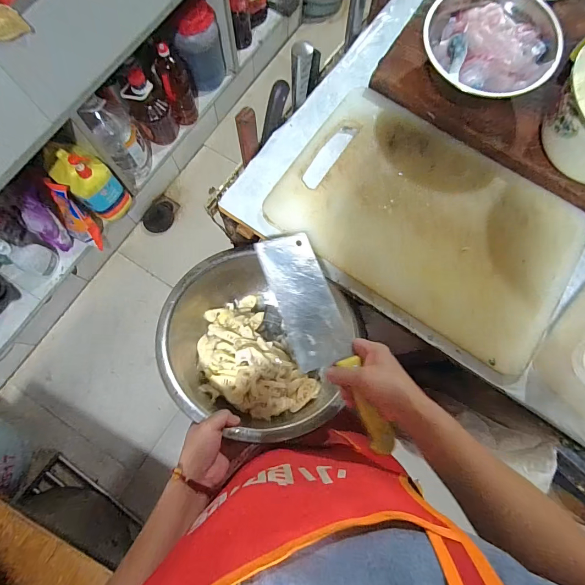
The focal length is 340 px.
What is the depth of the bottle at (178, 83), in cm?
127.0
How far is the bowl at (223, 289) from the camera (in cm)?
53.2
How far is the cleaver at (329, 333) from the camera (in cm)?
41.4
